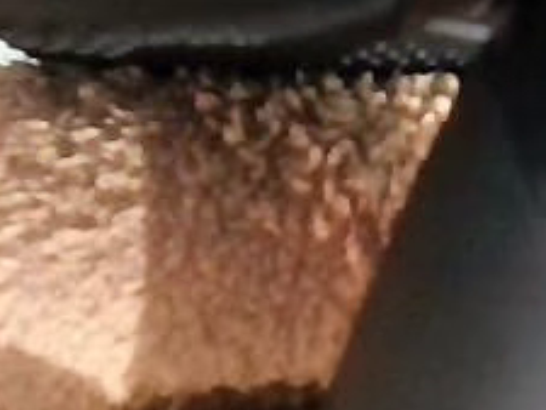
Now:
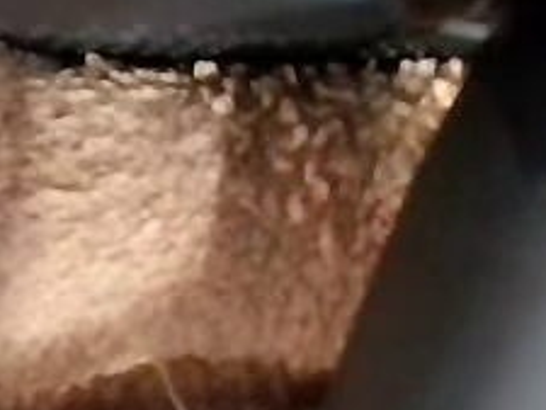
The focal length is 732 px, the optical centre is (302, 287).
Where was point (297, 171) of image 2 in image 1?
moved
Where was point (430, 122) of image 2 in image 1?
moved
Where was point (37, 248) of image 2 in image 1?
moved
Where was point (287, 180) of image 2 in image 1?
moved
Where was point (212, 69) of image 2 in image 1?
moved
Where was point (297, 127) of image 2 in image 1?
moved
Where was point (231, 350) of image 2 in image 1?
moved
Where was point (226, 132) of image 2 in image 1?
moved
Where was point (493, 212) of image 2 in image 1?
on the gripper
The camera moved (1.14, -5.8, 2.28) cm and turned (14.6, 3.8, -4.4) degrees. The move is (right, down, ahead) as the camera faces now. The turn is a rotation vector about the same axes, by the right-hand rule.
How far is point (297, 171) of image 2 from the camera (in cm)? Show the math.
Match in image 1: it moved, so can't triangulate
Estimated depth ~ 7.6 cm
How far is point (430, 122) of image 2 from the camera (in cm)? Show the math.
Match in image 1: it moved, so can't triangulate
Estimated depth ~ 7.5 cm
